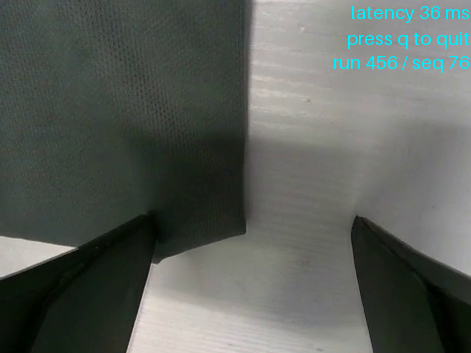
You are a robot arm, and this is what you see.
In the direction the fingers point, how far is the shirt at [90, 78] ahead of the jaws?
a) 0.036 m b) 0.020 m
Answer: a)
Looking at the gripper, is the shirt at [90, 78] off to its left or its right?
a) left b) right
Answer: a)
